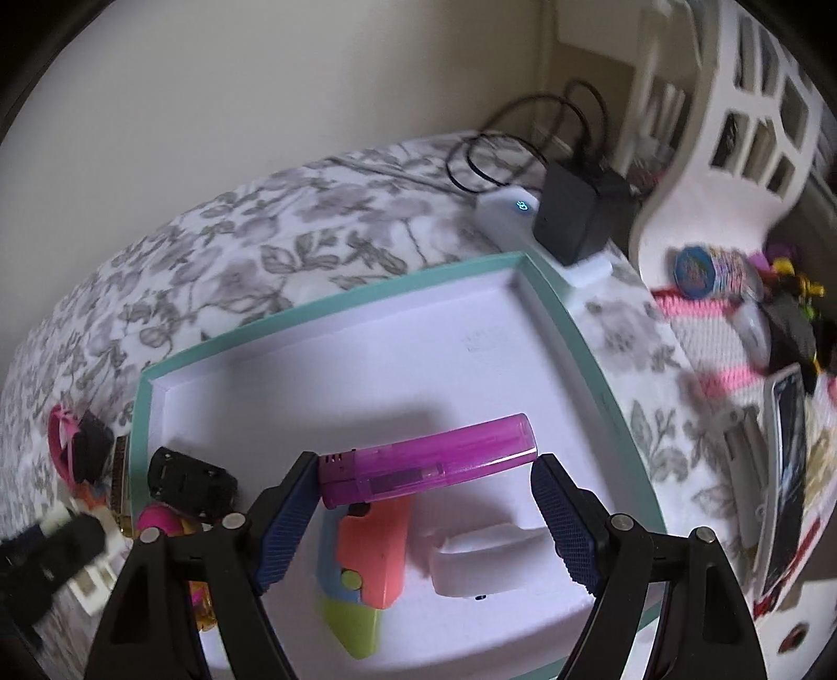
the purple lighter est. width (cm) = 1.9
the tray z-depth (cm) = 20.1
